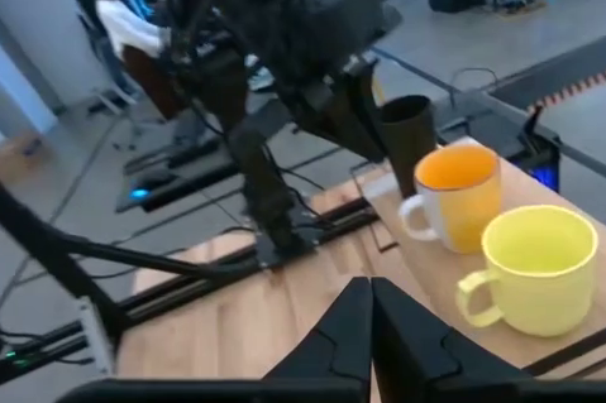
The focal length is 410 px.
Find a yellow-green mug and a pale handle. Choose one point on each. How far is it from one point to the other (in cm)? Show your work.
Yellow-green mug: pixel (539, 238), depth: about 37.3 cm
Pale handle: pixel (481, 320), depth: about 38.6 cm
Gap across the image: about 9.2 cm
Depth gap = 38.6 - 37.3 = 1.3 cm
Total distance = sqrt(gap across the image^2 + depth gap^2) = sqrt(9.2^2 + 1.3^2) = 9.3 cm
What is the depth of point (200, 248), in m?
0.936
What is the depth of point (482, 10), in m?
4.323
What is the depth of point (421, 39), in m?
4.176
